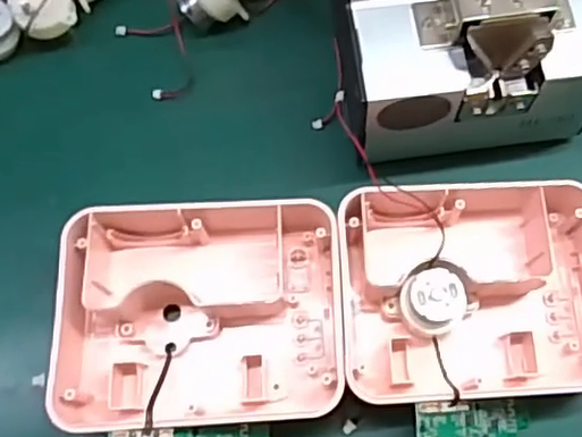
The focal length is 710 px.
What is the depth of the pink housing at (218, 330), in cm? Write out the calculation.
Endpoints: (52, 317), (341, 316)
Actual span ≈ 13.8 cm
Apparent span = √((341 − 52)² + (317 − 316)²) = 289 px
Distance from the camera = focal length × actual span / apparent span = 710 × 13.8 / 289 = 33.9 cm
